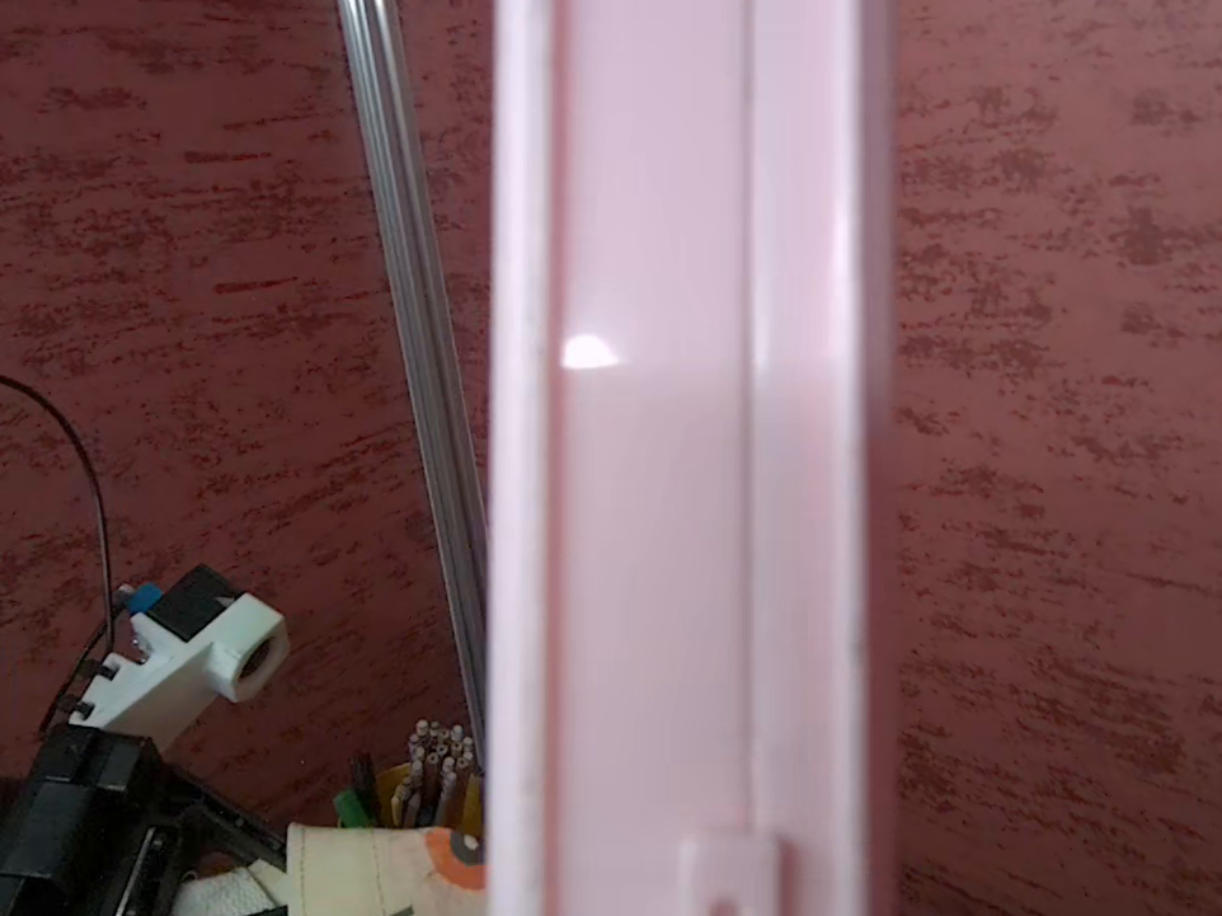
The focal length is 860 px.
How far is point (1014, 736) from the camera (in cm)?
50.5
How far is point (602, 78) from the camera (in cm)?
5.7
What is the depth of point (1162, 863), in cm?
46.8
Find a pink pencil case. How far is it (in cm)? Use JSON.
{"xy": [685, 366], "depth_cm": 5.7}
